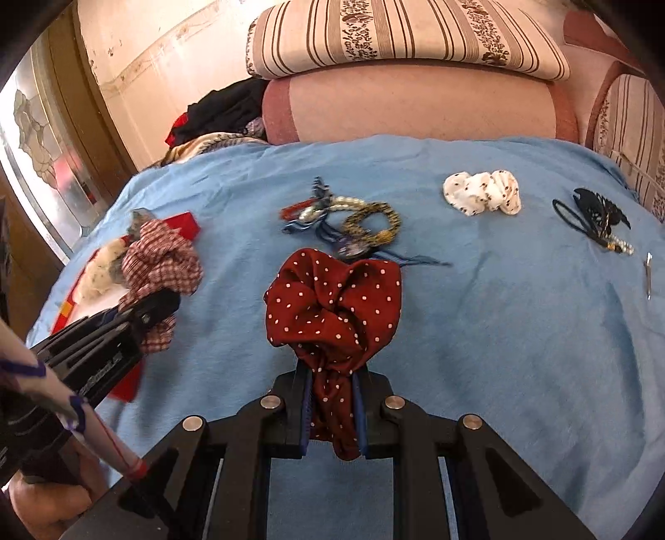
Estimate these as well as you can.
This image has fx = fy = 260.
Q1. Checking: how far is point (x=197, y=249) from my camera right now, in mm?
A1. 295 mm

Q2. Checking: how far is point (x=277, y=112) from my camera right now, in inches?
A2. 19.4 in

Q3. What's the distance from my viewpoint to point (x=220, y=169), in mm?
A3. 483 mm

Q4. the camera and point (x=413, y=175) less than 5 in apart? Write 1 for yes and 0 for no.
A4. 0

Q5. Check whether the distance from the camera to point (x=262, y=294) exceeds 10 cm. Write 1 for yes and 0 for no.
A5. 1

